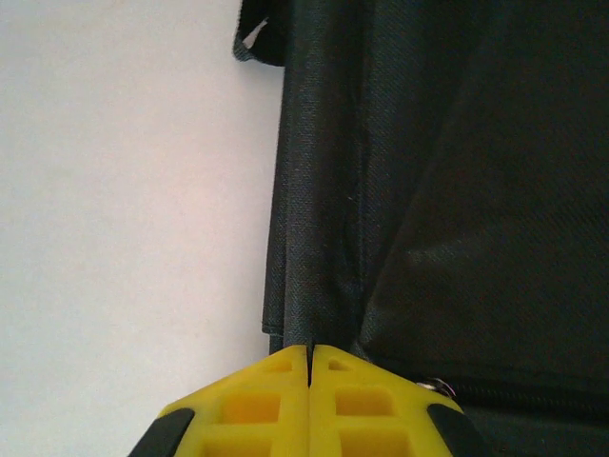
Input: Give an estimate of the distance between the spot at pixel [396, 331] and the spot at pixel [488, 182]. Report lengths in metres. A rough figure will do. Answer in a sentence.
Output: The real-world distance between the spot at pixel [396, 331] and the spot at pixel [488, 182] is approximately 0.08 metres.
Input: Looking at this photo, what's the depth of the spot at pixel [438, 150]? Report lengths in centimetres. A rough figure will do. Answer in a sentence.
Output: The z-distance from the camera to the spot at pixel [438, 150] is 16 centimetres.
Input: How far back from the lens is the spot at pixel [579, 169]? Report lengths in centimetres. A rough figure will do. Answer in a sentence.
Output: The camera sees the spot at pixel [579, 169] at a depth of 16 centimetres.
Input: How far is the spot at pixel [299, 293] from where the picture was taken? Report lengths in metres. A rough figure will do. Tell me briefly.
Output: The depth of the spot at pixel [299, 293] is 0.13 metres.
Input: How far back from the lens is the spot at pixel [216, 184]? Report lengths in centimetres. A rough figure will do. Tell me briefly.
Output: The spot at pixel [216, 184] sits 18 centimetres from the camera.
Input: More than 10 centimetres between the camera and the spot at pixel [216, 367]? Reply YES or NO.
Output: YES
